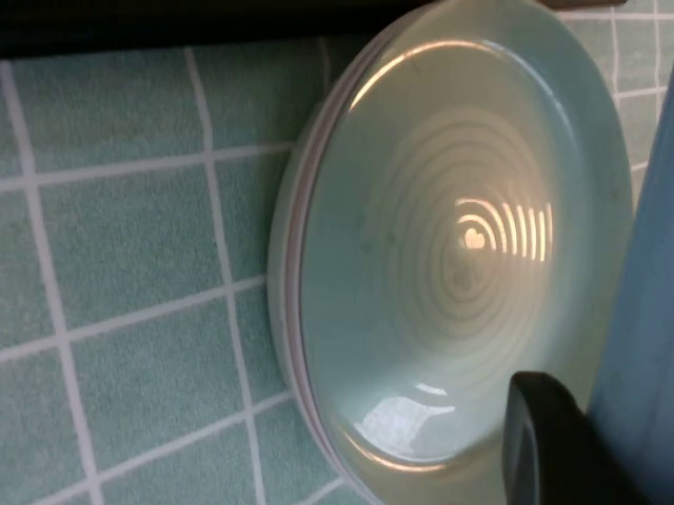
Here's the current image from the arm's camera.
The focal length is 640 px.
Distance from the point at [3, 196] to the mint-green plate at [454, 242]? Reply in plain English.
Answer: Between the mint-green plate at [454, 242] and the point at [3, 196], the distance is 17.8 cm.
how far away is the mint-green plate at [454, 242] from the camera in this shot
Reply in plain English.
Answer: The mint-green plate at [454, 242] is at a depth of 28.3 cm.
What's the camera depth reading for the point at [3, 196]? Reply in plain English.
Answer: The z-distance from the camera to the point at [3, 196] is 17.4 cm.
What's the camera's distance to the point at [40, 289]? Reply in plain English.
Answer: In this image, the depth of the point at [40, 289] is roughly 18.3 cm.
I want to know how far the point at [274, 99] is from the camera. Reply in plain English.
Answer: The point at [274, 99] appears at a camera distance of 23.2 cm.
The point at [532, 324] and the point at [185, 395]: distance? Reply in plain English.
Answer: In the real scene, the point at [532, 324] and the point at [185, 395] are separated by 18.5 cm, point to point.
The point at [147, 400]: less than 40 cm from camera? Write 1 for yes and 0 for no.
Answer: 1
